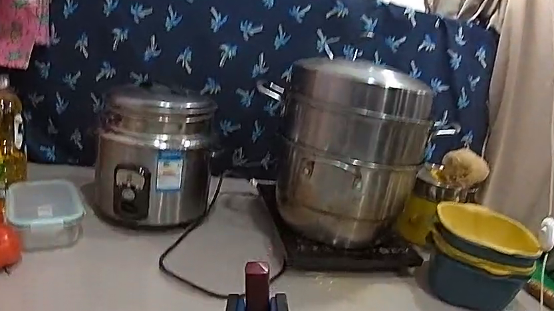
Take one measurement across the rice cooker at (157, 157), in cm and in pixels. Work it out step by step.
Actual span ≈ 21.8 cm
Opposite edges: (97, 153), (209, 162)
Span in the image = √((209 - 97)² + (162 - 153)²) = 112 px
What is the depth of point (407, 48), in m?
0.954
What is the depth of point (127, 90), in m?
0.736
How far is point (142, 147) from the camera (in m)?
0.706
